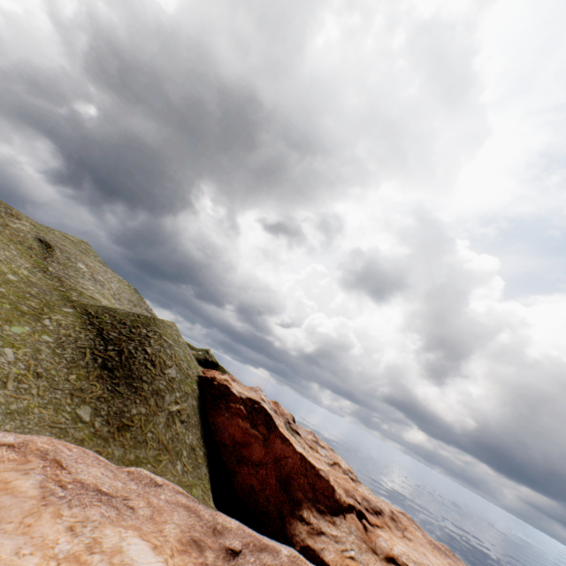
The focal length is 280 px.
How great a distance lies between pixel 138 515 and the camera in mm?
17078

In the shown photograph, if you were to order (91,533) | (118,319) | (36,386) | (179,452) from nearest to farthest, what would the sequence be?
(91,533) < (36,386) < (179,452) < (118,319)

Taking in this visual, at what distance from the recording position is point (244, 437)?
34.8 meters

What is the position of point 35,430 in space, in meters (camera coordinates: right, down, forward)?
(-16.99, 10.12, 19.45)

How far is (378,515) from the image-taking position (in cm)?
3978

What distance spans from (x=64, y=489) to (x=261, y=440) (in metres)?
22.7

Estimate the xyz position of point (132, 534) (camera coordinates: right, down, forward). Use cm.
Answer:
(-823, 1372, 1544)

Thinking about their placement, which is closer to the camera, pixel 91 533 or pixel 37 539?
pixel 37 539

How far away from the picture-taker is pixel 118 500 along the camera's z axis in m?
17.1

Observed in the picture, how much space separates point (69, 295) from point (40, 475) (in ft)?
99.5

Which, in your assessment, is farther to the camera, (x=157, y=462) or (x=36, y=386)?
(x=157, y=462)

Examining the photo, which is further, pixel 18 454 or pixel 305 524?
pixel 305 524

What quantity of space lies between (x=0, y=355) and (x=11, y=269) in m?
19.5

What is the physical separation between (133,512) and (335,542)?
972 inches

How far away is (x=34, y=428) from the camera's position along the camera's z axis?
64.0ft

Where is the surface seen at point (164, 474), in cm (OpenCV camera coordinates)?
(-1010, 1637, 2420)

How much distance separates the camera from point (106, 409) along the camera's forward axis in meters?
24.9

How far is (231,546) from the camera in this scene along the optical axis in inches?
765

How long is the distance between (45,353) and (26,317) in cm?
517

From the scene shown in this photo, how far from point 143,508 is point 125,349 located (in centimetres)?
1735

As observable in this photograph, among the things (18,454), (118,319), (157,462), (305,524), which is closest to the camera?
(18,454)

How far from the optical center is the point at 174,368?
1361 inches

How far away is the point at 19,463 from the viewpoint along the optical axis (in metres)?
15.5
